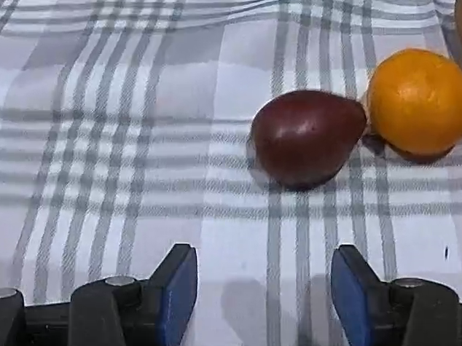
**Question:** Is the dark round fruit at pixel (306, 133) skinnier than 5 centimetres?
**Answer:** Yes.

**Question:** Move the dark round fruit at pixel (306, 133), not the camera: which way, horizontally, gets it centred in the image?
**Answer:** Left.

